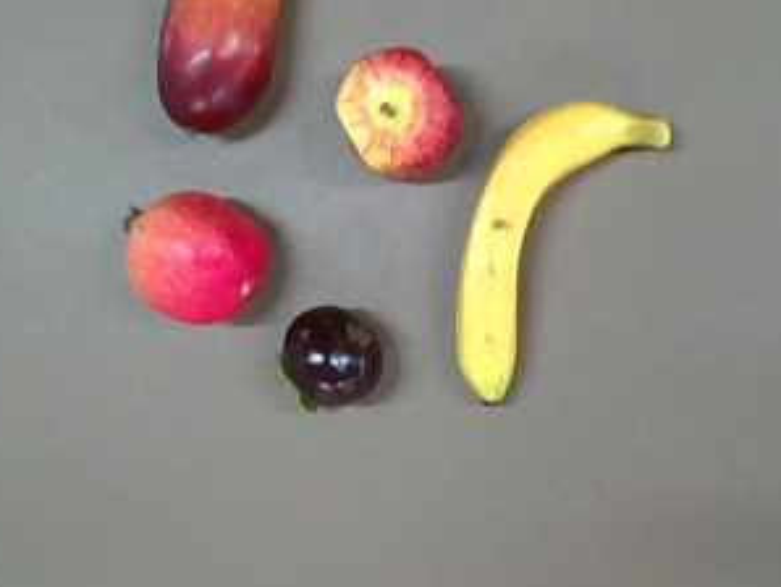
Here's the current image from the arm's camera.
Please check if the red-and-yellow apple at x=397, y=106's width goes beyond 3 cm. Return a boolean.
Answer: True
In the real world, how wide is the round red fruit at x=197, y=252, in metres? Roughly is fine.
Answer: It measures about 0.08 m.
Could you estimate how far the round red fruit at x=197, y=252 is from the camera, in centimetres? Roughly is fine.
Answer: Roughly 57 cm from the viewpoint.
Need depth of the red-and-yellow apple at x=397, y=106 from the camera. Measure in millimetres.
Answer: It's about 553 mm away.
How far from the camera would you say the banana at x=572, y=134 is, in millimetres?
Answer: Roughly 575 mm.
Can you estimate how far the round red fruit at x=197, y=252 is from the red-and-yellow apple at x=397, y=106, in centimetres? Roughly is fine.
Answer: My estimate is 14 cm.
